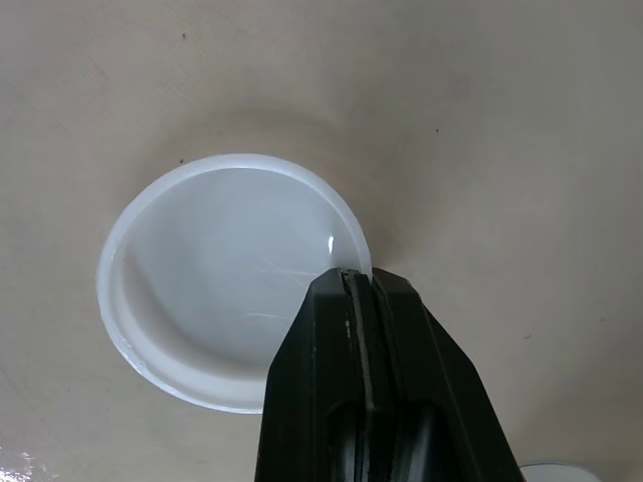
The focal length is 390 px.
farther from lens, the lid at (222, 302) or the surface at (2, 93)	The lid at (222, 302)
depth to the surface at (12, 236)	0.089 metres
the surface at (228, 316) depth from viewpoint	0.103 metres
